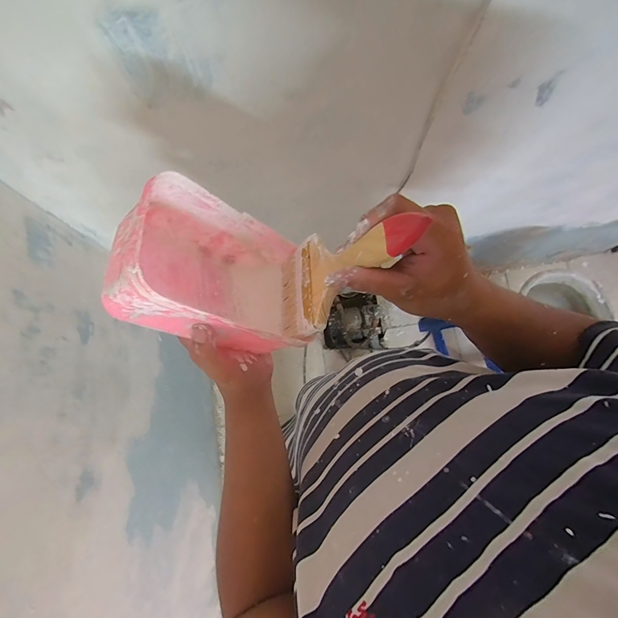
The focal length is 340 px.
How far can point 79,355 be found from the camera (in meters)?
0.622

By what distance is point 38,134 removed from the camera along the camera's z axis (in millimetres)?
443

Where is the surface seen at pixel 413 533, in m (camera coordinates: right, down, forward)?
(0.064, 0.136, 0.204)

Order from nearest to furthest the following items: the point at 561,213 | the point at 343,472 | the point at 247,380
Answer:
1. the point at 343,472
2. the point at 247,380
3. the point at 561,213

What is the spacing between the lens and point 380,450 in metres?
0.282

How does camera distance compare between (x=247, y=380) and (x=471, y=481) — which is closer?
(x=471, y=481)

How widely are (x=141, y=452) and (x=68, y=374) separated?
1.038ft

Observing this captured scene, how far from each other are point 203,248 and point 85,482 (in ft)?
1.765

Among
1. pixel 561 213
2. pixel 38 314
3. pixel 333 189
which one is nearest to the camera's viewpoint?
pixel 38 314

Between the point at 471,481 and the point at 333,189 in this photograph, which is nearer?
the point at 471,481

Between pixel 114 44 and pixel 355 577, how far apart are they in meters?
0.513

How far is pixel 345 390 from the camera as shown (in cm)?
39.7

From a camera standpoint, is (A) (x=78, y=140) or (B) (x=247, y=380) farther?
(A) (x=78, y=140)

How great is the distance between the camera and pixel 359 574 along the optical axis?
0.203m

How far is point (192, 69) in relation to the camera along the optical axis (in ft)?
1.264

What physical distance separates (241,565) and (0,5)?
0.563 metres

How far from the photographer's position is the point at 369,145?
58.8 cm

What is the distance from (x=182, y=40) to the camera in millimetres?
352

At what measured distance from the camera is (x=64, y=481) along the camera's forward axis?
21.73 inches

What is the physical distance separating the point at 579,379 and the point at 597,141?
75.6 centimetres

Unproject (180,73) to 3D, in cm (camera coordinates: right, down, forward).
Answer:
(-14.9, -27.3, 38.9)

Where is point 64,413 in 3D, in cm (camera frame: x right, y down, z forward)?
(-41.9, 17.8, 57.4)

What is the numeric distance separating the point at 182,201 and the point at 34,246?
45.5 centimetres
